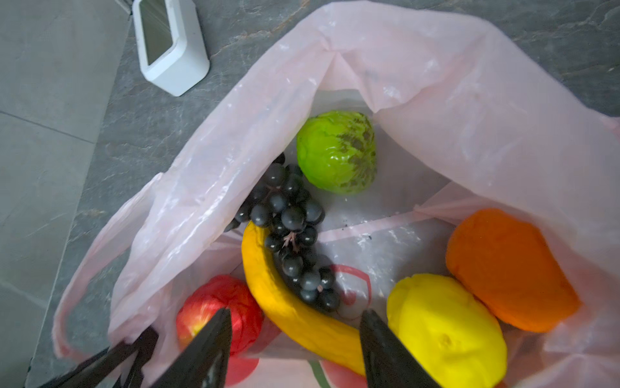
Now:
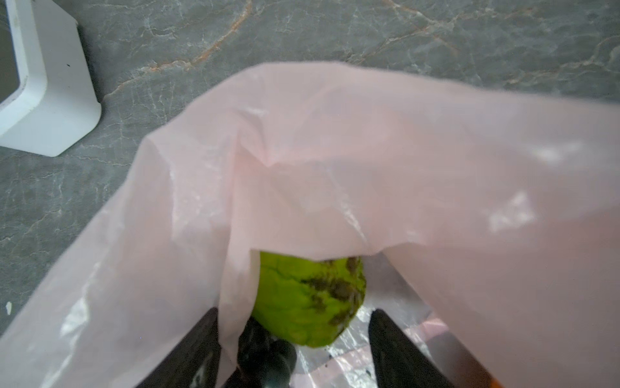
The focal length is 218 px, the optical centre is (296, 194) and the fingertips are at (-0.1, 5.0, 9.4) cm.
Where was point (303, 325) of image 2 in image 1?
[333, 164]
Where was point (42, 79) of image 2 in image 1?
[184, 40]
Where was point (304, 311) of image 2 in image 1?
[335, 152]
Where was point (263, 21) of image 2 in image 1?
[325, 0]
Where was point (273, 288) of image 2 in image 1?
[317, 138]
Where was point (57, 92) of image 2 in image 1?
[190, 50]
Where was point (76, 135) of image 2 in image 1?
[193, 82]
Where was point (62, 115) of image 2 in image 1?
[190, 65]
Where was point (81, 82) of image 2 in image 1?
[200, 45]
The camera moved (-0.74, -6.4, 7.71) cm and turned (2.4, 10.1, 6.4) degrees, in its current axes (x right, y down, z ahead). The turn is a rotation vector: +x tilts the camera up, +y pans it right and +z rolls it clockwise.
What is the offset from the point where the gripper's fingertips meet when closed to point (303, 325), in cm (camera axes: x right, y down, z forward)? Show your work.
Same point in image 1: (333, 164)
Lens distortion: small
Without the rotation = (333, 164) rotated by (-2.4, -10.1, -6.4) degrees = (291, 172)
Parallax in y = 172 - 325 = -153 px
Pixels from centre = 172 - 194 = -22 px
Depth = (focal length × move down - pixels from centre × move ahead) / parallax = (218 × (-6.4) - (-22) × 7.71) / (-153) = (-1395.2 - (-169.62)) / (-153) = -1225.58 / (-153) = 8.0 cm
Right of the camera ≈ 0.3 cm
Down from the camera ≈ 4.5 cm
Offset = (right, down, depth) - fingertips = (0.3, 4.5, 8.0) - (-0.1, 5.0, 9.4) = (0.4, -0.5, -1.4) cm
Between the fingers? maybe
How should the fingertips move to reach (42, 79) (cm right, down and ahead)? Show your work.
Same point in image 1: (184, 40)
Lens distortion: small
Without the rotation = (184, 40) rotated by (-2.4, -10.1, -6.4) degrees = (116, 52)
Parallax in x = 116 - 42 = 74 px
Pixels from centre = 116 - 296 = -180 px
Depth = (focal length × move right - pixels from centre × move ahead) / parallax = (218 × (-0.74) - (-180) × 7.71) / 74 = (-161.32 - (-1387.8)) / 74 = 1226.48 / 74 = 16.6 cm
Right of the camera ≈ -19.4 cm
Down from the camera ≈ -8.3 cm
Offset = (right, down, depth) - fingertips = (-19.4, -8.3, 16.6) - (-0.1, 5.0, 9.4) = (-19.3, -13.3, 7.2) cm
Between the fingers? no
